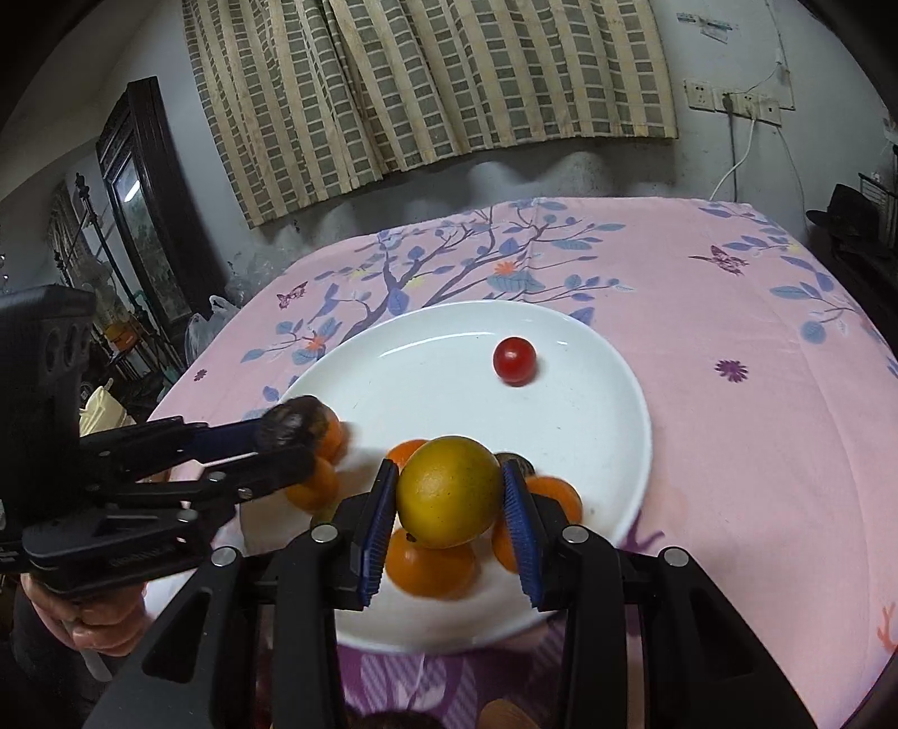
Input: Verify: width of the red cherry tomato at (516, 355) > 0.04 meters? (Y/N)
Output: N
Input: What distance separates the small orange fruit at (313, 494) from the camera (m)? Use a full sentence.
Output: Seen from the camera, the small orange fruit at (313, 494) lies at a depth of 0.180 meters.
